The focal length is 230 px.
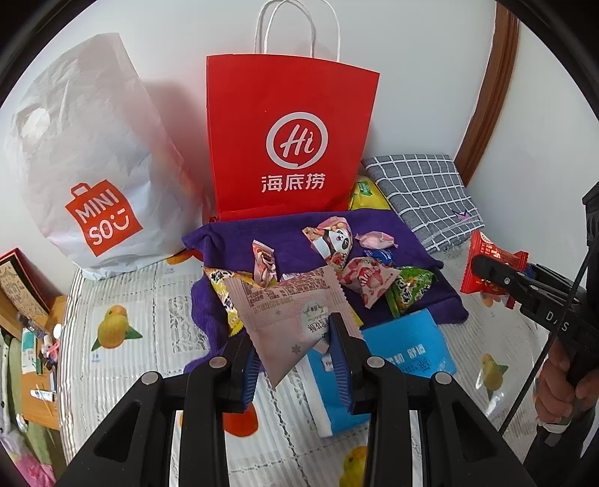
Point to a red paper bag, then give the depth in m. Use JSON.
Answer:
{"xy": [288, 142], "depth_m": 0.271}

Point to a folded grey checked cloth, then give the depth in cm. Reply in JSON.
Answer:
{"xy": [427, 195], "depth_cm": 44.3}

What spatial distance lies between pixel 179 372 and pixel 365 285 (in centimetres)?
24.7

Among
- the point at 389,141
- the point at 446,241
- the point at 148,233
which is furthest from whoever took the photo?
the point at 389,141

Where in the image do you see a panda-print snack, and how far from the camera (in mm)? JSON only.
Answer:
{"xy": [336, 239], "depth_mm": 311}

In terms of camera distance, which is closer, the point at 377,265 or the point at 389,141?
the point at 377,265

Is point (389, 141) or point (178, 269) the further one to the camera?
point (389, 141)

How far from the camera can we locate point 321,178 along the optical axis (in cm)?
33.0

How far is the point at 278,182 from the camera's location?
0.32 metres

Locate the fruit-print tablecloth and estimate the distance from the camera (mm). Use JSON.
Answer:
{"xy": [123, 299], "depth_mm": 255}

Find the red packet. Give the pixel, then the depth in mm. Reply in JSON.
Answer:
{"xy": [475, 249], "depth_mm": 154}

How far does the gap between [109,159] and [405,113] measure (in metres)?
0.54

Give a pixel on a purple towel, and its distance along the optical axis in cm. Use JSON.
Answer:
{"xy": [285, 232], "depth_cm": 35.6}

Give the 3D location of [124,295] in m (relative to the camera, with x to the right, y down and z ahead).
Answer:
(-0.244, 0.050, 0.261)

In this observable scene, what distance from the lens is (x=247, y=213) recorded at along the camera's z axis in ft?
1.11

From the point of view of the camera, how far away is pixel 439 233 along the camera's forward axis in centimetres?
37.9

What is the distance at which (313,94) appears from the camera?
228 mm

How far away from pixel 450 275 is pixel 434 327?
19.8 centimetres

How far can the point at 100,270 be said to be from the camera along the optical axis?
0.26 metres

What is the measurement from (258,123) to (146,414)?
0.28 metres

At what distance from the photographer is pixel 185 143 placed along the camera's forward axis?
30.7 cm

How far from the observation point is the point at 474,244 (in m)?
0.15

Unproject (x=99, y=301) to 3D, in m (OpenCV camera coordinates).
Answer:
(-0.288, 0.061, 0.244)
